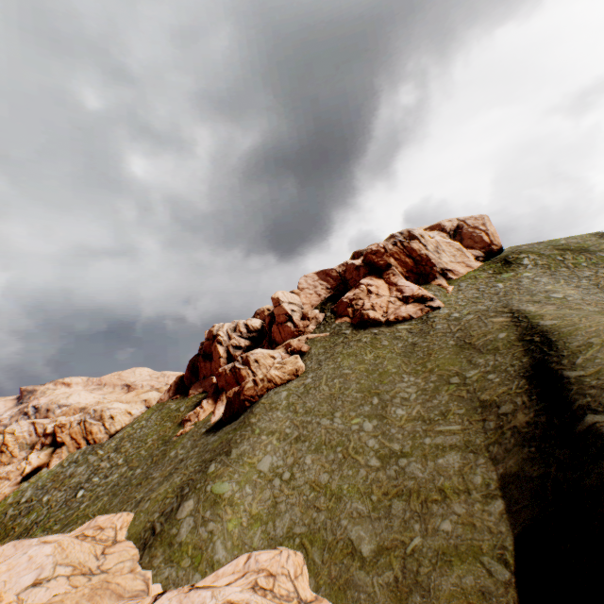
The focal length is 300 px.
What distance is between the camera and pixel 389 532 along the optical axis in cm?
1650

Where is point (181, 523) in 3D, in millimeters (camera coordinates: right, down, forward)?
(-8342, 15343, 20938)

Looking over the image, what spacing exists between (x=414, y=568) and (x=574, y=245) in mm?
54148

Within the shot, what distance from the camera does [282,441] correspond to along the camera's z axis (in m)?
26.4

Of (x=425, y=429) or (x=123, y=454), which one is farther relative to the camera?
(x=123, y=454)

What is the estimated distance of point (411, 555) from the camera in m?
14.8

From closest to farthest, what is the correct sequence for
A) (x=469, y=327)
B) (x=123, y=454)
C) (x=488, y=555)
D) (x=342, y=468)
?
(x=488, y=555) < (x=342, y=468) < (x=469, y=327) < (x=123, y=454)

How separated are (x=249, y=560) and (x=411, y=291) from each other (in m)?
36.7

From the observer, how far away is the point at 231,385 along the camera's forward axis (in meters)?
44.0

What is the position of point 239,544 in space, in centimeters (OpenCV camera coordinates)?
(-392, 1512, 1886)

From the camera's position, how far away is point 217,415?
40.2 meters

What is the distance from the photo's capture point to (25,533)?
33.8m

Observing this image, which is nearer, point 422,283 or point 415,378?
point 415,378

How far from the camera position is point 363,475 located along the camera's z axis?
20.8 meters

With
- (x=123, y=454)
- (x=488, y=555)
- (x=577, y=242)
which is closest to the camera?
(x=488, y=555)

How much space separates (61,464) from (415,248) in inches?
2582

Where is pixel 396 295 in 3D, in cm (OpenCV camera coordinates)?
(1412, -91, 4497)

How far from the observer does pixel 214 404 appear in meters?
44.0

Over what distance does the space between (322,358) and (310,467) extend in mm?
16487

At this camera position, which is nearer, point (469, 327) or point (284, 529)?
point (284, 529)

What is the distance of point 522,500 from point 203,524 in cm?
1902

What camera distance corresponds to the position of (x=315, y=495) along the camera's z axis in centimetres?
2067

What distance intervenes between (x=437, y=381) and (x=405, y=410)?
4.20 metres
